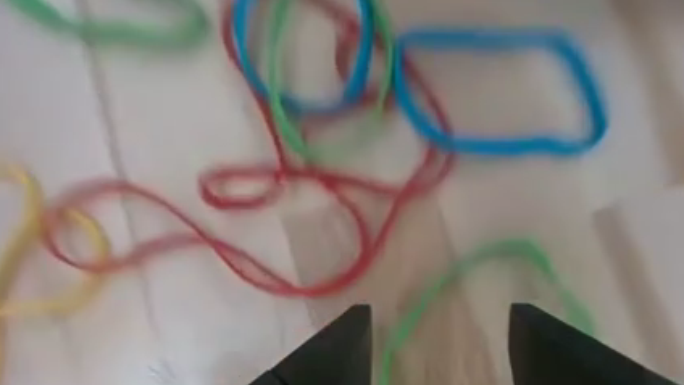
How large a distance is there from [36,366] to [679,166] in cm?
20.0

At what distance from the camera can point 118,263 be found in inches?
6.23

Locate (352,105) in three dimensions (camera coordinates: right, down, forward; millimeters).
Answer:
(4, -27, 166)

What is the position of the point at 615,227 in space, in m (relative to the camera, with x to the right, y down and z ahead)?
(0.083, 0.011, 0.150)

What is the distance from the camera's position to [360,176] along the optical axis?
0.160 m

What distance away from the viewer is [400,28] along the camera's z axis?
17.1cm

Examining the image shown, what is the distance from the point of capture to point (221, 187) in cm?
16.2

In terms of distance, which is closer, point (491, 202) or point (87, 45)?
point (491, 202)

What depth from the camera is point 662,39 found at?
0.165m

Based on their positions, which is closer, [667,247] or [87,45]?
[667,247]

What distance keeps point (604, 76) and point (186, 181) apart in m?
0.135

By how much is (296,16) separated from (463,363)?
0.120 metres

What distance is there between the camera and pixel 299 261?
155 mm

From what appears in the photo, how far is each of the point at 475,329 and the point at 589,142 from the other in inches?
2.71

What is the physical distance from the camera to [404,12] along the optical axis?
0.172m

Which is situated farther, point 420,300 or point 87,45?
point 87,45

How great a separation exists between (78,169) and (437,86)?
112 mm

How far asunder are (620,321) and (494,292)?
3.8 centimetres

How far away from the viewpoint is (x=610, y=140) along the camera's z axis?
157mm

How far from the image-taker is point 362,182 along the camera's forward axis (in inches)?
6.27

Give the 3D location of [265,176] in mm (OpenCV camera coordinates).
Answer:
(-22, -5, 162)
